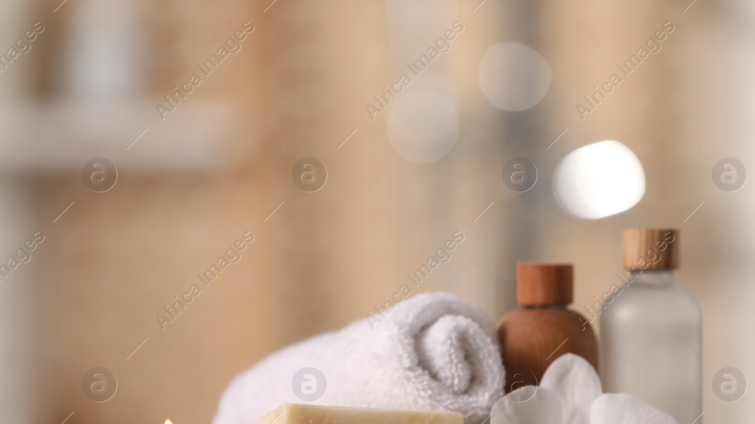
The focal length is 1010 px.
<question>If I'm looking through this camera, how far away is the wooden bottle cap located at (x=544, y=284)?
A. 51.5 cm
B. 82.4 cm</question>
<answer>A</answer>
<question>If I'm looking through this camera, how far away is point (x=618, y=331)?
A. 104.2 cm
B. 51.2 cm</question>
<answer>B</answer>
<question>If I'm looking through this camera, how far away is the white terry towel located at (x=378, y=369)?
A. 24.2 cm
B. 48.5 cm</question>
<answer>B</answer>
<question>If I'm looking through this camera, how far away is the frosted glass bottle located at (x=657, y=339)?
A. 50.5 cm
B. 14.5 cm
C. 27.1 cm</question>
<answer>A</answer>
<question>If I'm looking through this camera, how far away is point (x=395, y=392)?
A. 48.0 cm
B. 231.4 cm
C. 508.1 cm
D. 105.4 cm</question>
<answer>A</answer>
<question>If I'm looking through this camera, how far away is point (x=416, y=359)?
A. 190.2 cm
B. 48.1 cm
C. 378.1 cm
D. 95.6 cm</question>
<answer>B</answer>
